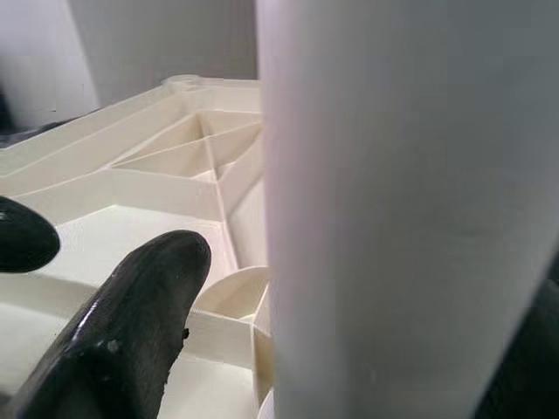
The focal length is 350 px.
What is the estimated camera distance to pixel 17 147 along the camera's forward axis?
1.075 feet

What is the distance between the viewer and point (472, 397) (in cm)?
6.3

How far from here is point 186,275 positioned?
83mm

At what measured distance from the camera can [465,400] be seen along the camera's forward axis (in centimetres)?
6.3

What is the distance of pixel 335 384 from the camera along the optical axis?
0.06 m

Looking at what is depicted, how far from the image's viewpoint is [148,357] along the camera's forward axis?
0.07 m

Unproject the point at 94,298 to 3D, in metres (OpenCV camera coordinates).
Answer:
(-0.033, 0.017, 0.064)

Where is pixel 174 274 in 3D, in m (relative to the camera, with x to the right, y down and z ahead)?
(-0.022, 0.015, 0.077)

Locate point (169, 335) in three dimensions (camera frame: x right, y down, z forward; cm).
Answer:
(-2.3, 2.7, 7.3)

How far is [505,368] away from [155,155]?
0.997 ft

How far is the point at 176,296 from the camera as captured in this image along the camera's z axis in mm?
77

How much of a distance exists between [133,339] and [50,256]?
62mm

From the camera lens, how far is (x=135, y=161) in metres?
0.30

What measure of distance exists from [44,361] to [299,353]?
0.04 metres

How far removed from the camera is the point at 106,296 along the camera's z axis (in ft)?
0.20
